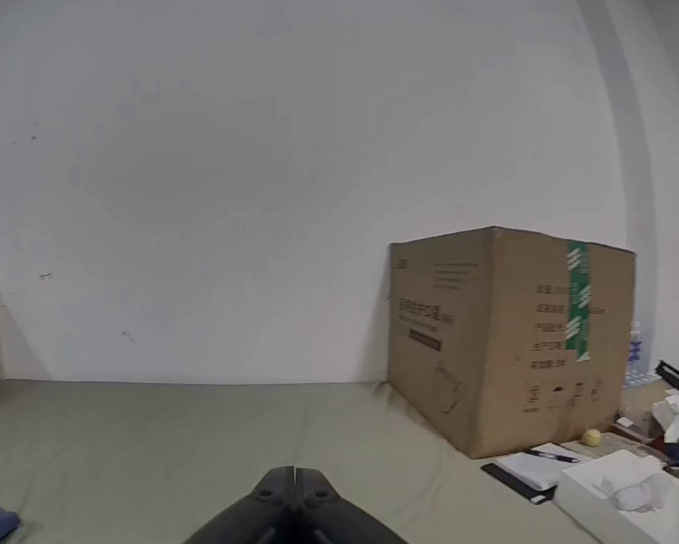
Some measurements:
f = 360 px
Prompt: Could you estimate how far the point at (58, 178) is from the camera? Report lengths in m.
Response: 1.003 m or so.

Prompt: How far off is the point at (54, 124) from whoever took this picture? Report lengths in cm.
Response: About 99.4 cm from the camera.

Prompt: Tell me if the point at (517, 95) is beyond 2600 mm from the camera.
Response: No

